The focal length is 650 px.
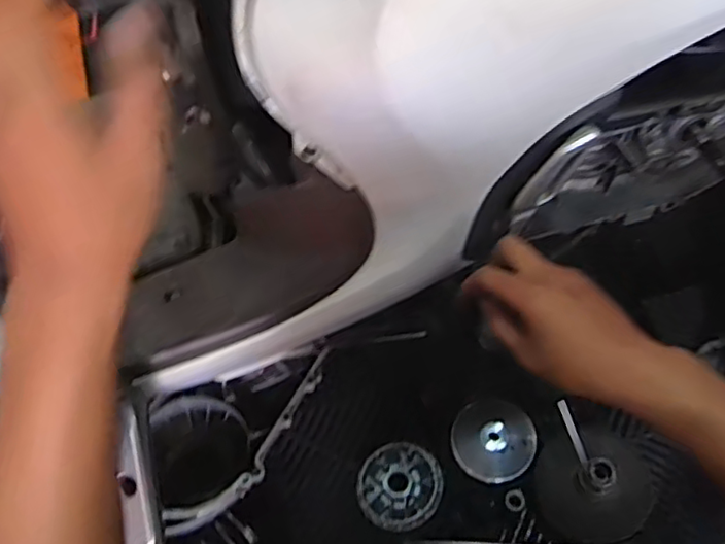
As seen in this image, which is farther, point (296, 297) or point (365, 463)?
point (365, 463)

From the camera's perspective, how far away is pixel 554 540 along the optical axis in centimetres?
79.1

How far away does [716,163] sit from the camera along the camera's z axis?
2.311ft

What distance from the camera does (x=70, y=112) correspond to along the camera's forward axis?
0.868ft

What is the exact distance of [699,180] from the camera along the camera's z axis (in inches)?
30.58

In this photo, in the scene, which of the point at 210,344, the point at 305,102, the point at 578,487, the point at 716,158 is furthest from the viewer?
the point at 578,487

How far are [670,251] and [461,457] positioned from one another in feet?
1.395

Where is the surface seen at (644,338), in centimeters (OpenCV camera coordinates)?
(18.6, 4.4, 42.0)

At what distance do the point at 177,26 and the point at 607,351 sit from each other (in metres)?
0.365

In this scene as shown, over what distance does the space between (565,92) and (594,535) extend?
21.05 inches

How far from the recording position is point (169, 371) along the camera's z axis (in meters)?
0.615

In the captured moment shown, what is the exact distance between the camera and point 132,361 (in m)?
0.608

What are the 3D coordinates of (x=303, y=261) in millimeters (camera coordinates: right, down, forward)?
(-54, -10, 596)

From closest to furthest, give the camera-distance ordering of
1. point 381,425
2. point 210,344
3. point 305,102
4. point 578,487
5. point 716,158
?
point 305,102, point 210,344, point 716,158, point 578,487, point 381,425

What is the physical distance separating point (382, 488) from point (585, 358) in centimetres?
47.5

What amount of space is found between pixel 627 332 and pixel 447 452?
0.470m

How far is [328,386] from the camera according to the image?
898 millimetres

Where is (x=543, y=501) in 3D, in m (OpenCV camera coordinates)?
(0.227, 0.287, 0.803)

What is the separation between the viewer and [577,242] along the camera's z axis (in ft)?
3.046

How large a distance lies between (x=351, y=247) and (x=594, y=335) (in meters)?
0.239

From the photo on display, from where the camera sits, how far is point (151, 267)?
66.0 cm

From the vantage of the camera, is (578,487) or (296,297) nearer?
(296,297)

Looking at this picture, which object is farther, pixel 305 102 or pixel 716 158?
pixel 716 158
